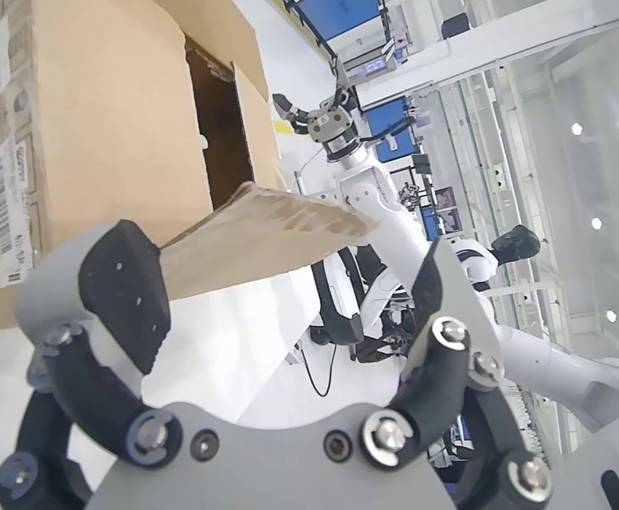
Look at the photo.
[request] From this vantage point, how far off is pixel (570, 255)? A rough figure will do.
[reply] Approximately 5851 mm
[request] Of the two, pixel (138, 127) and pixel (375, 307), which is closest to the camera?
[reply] Pixel (138, 127)
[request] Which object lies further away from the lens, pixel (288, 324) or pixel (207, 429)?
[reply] Pixel (288, 324)
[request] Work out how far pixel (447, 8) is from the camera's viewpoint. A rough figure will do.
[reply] Approximately 4858 mm
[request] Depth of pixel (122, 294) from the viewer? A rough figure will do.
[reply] Approximately 90 mm
